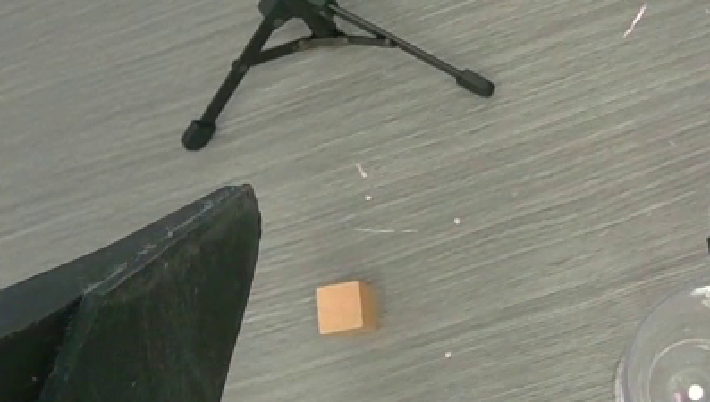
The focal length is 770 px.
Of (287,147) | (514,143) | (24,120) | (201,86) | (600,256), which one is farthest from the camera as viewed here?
(24,120)

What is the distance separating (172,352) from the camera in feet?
0.39

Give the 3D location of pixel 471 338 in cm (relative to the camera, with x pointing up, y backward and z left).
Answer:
(-7.4, -42.2, -6.4)

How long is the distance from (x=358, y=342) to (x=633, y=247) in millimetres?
160

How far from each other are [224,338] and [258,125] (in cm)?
36.8

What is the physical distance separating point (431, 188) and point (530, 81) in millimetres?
86

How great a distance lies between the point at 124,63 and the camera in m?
0.55

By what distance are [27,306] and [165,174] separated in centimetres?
42.4

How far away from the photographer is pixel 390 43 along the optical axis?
447mm

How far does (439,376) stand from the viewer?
42.3 centimetres

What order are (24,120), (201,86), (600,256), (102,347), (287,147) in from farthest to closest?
(24,120) → (201,86) → (287,147) → (600,256) → (102,347)

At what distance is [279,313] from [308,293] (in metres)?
0.02

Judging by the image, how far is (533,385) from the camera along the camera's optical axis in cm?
40.5

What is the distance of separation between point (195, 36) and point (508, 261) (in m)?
0.26

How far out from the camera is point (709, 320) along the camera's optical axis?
0.38 meters

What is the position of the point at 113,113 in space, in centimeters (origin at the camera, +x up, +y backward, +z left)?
(5.9, -53.9, 15.5)

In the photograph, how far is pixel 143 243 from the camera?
0.388 ft

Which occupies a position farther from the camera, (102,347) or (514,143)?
(514,143)

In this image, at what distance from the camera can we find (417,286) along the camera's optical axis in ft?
1.44

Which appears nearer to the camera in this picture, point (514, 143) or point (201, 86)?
point (514, 143)

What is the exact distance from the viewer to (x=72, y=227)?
20.68 inches

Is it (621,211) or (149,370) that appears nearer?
(149,370)

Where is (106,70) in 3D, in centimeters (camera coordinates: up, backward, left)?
(9.0, -55.0, 16.4)
